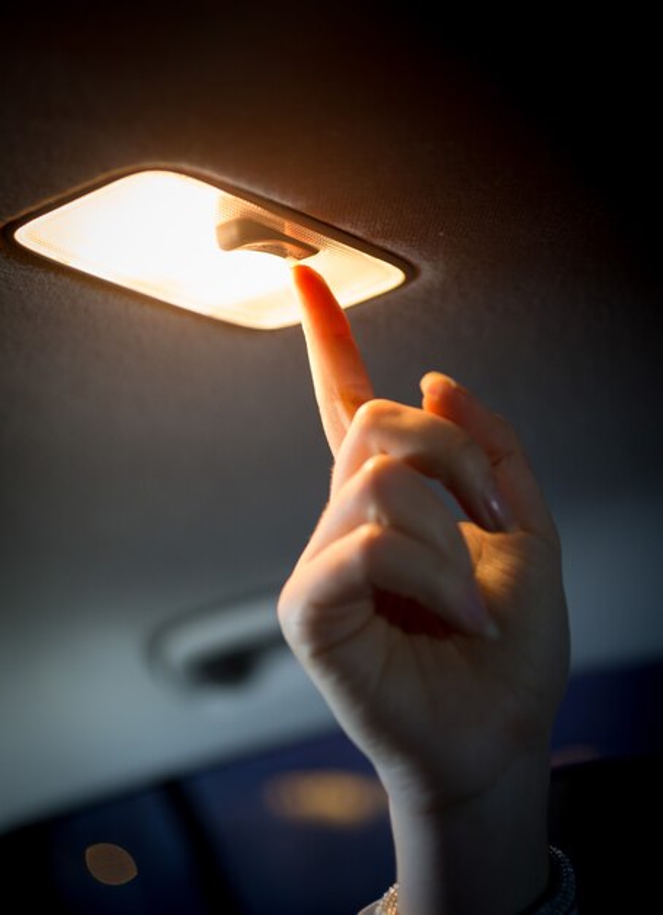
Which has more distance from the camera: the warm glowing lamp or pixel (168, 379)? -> That would be pixel (168, 379).
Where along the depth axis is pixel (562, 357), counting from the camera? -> That's 56.0 cm.
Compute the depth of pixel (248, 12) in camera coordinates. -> About 32.2 cm from the camera.
